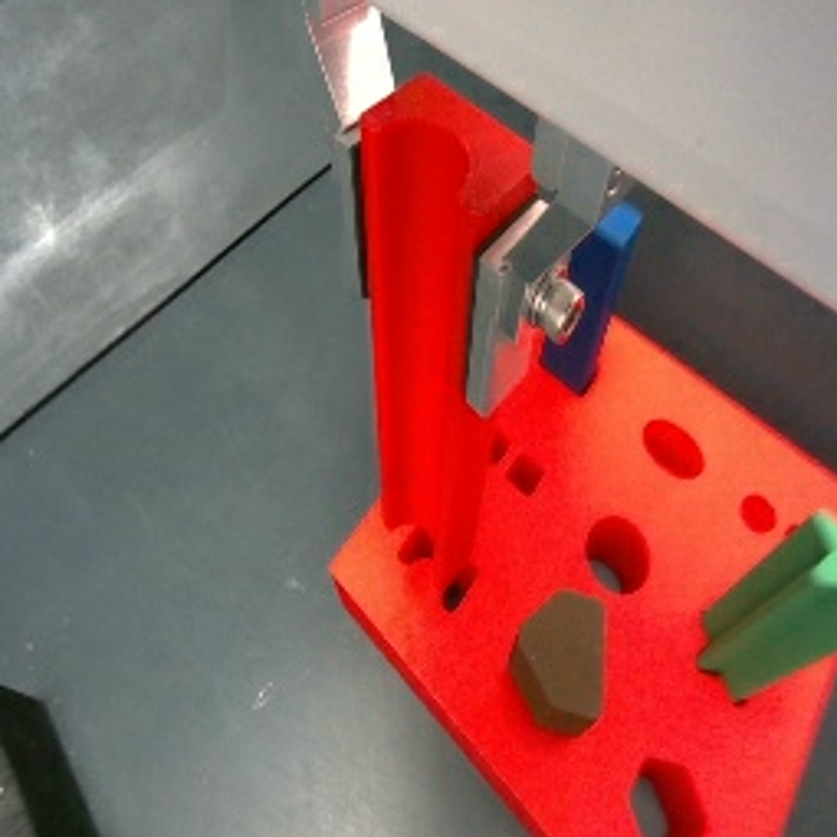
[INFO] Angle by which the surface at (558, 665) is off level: 0 deg
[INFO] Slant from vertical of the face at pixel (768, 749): 88 deg
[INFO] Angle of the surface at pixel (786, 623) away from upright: 0 deg
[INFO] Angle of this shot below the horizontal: 57 deg
